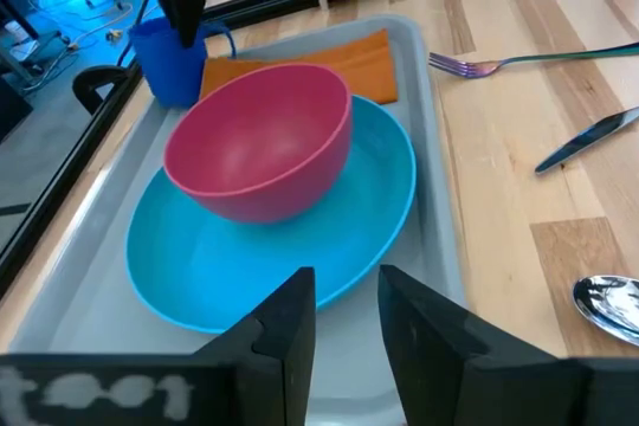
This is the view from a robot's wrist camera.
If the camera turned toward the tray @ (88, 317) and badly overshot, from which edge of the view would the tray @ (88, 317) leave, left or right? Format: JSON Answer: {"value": "right"}
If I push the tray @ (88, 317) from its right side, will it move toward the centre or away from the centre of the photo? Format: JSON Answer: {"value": "away from the centre"}
